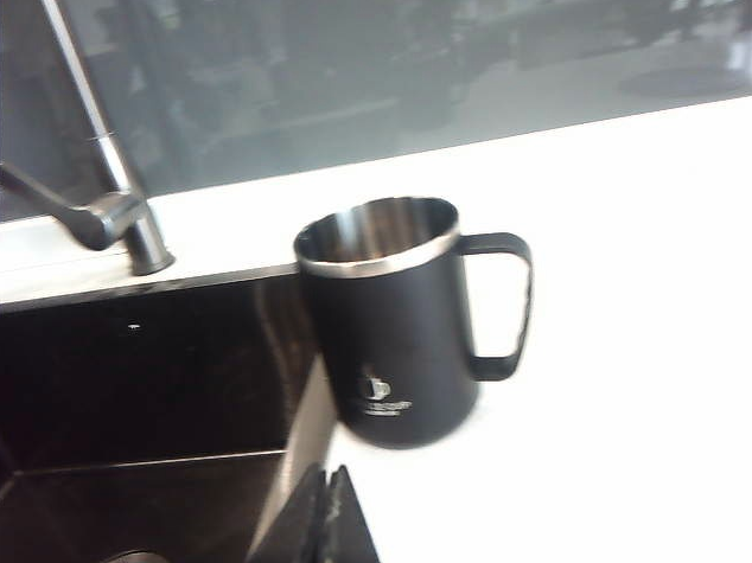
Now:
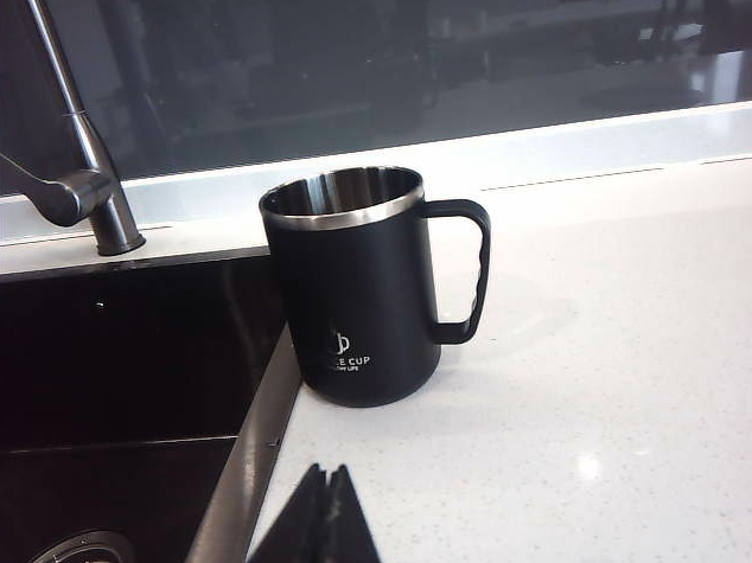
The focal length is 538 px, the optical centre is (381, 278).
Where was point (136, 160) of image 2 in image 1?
[164, 171]
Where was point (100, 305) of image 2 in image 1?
[136, 327]
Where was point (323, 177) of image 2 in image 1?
[356, 210]
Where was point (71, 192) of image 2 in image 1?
[101, 218]
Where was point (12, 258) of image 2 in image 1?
[49, 279]
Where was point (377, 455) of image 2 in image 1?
[420, 507]
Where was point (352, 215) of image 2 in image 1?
[389, 261]
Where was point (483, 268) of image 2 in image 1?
[527, 305]
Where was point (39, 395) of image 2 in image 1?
[81, 414]
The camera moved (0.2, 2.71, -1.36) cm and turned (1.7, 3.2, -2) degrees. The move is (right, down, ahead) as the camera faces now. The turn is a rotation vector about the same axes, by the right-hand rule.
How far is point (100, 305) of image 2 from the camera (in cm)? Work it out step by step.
Match in image 1: (136, 327)
Lens distortion: small
With the camera's turn undone = (136, 327) rotated by (-1.7, -3.2, 2) degrees = (96, 335)
Disparity in y = 335 - 305 = 30 px
Pixels from centre = 335 - 278 = 57 px
Depth = (focal length * move down - pixels from centre * move ahead) / disparity = (538 * 2.71 - 57 * (-1.36)) / 30 = (1457.98 - (-77.52)) / 30 = 1535.5 / 30 = 51.2 cm
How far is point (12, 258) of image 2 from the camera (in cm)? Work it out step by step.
Match in image 1: (49, 279)
Lens distortion: small
With the camera's turn undone = (49, 279) rotated by (-1.7, -3.2, 2) degrees = (6, 283)
Disparity in y = 283 - 258 = 25 px
Pixels from centre = 283 - 278 = 5 px
Depth = (focal length * move down - pixels from centre * move ahead) / disparity = (538 * 2.71 - 5 * (-1.36)) / 25 = (1457.98 - (-6.8)) / 25 = 1464.78 / 25 = 58.6 cm
